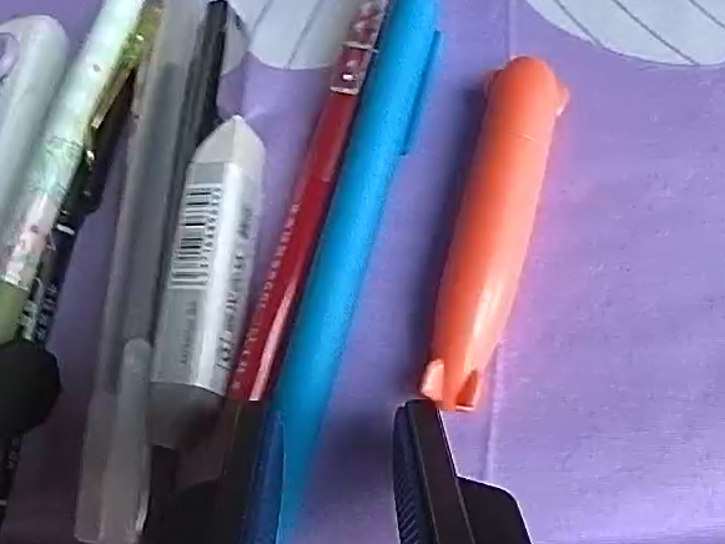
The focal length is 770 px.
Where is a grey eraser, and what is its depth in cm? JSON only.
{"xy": [210, 258], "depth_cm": 14.1}
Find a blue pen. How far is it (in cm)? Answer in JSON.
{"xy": [358, 171], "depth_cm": 14.3}
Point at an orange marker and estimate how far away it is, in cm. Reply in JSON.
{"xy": [497, 222], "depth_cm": 13.3}
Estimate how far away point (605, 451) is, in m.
0.121
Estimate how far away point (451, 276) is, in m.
0.134
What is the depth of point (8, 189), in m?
0.171
